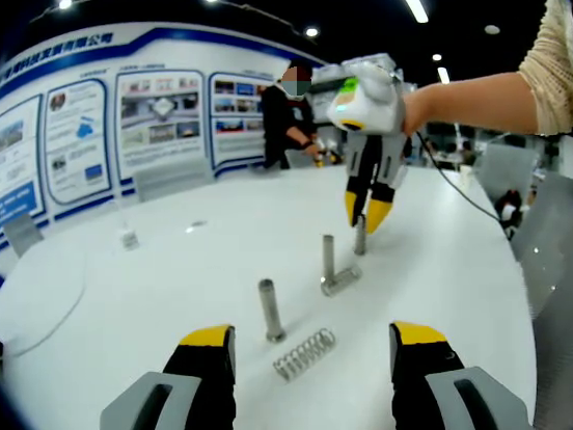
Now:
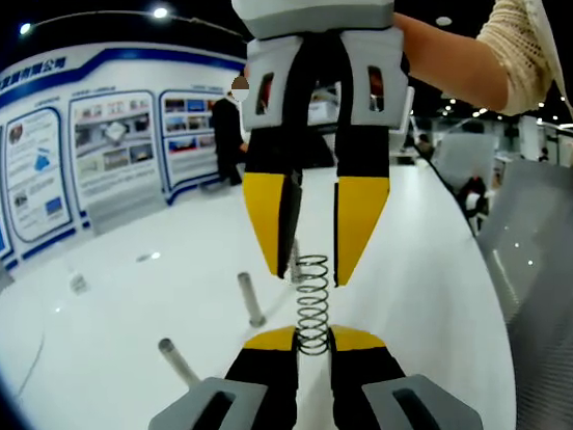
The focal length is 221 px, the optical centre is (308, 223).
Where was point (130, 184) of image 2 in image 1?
[174, 158]
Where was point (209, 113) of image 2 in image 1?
[258, 98]
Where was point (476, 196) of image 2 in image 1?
[512, 209]
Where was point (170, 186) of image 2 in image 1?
[214, 164]
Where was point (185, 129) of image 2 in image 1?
[233, 111]
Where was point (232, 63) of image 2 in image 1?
[282, 52]
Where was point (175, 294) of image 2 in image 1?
[240, 256]
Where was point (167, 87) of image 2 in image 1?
[217, 69]
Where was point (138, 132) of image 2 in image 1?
[186, 109]
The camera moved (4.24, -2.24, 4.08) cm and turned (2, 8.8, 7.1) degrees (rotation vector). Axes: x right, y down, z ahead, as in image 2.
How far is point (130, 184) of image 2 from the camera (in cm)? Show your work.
Same point in image 1: (174, 158)
Lens distortion: too large to triangulate
Depth by eye ≈ 152.9 cm
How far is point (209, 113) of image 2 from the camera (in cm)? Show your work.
Same point in image 1: (258, 98)
Lens distortion: too large to triangulate
Depth by eye ≈ 220.8 cm
